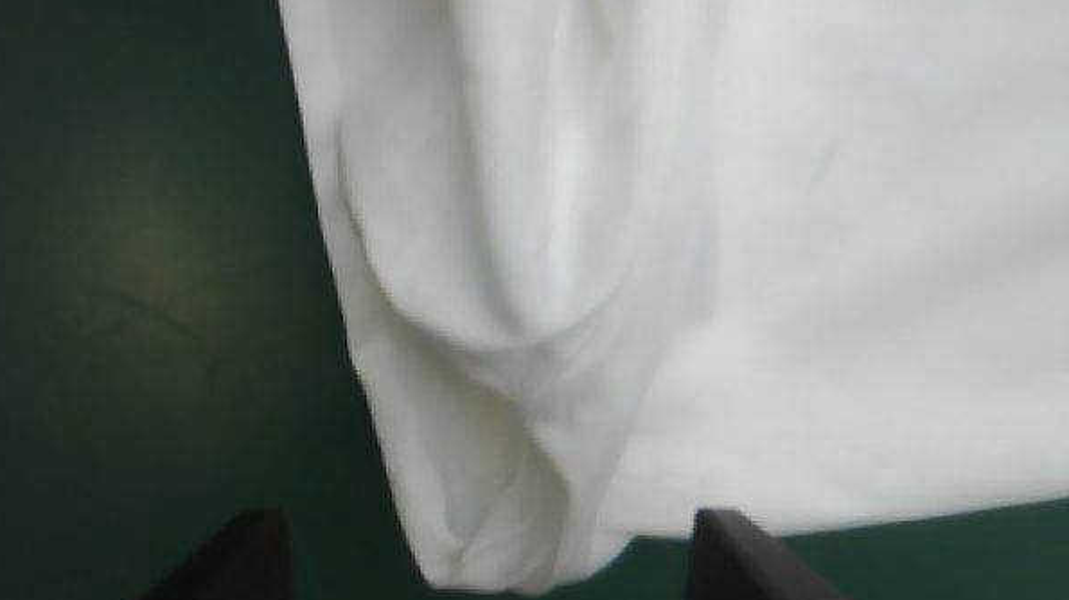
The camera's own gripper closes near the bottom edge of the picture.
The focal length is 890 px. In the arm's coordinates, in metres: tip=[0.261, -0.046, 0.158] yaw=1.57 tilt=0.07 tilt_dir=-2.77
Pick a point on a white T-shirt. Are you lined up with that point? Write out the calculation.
White T-shirt: at (696, 229)
Going straight down, the gripper lands at: (500, 383)
Error right in the image ≈ 0.042 m
Error up in the image ≈ 0.032 m
Image right, in the arm's axes = (cos(yaw), sin(yaw)) = (cos(1.57), sin(1.57)) = (0.001, 1.000)
Image up, in the arm's axes = (-sin(yaw), cos(yaw)) = (-1.000, 0.001)
Move = error right × image right + error up × image up = 0.042 × (0.001, 1.000) + 0.032 × (-1.000, 0.001) = (-0.032, 0.042) m
Target = tip + move = (0.261, -0.046) + (-0.032, 0.042) = (0.229, -0.004) m
Length of the move = √((-0.032)² + 0.042²) = 0.053 m
Lined up (within 0.02 m)? 0.053 ≥ 0.02, so no
